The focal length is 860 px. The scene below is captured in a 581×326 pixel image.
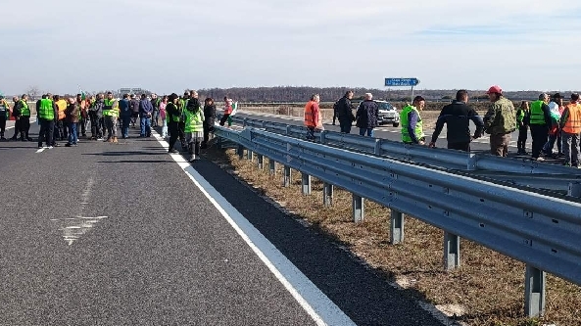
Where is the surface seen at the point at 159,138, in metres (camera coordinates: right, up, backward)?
(-5.26, 0.98, -34.55)

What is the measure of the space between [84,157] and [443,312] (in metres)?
19.0

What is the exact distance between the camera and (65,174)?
1824 cm

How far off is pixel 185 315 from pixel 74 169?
14.0 metres

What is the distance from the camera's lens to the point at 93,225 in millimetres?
10752

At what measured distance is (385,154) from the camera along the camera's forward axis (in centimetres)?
1504

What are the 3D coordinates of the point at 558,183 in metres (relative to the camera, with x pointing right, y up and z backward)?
(2.50, -0.19, -7.94)

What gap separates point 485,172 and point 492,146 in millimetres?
5955

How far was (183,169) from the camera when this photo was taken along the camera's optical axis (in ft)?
63.4

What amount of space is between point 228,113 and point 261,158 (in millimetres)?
12421

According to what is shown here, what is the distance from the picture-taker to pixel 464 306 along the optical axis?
6.39m

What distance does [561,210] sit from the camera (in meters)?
5.40

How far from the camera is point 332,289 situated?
277 inches

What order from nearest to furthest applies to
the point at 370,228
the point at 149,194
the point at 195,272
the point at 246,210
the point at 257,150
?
1. the point at 195,272
2. the point at 370,228
3. the point at 246,210
4. the point at 149,194
5. the point at 257,150

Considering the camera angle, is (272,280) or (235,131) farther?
(235,131)

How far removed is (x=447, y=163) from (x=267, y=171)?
22.1ft

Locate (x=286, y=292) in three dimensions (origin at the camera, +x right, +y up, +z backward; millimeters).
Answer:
(-32, -1050, -6938)

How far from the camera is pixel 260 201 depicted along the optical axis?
43.5ft

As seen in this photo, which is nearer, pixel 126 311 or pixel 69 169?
pixel 126 311

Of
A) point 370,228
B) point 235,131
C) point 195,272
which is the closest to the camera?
point 195,272

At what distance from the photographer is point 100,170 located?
19218 mm

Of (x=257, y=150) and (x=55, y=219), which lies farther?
(x=257, y=150)

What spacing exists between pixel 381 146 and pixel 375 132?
25474 mm
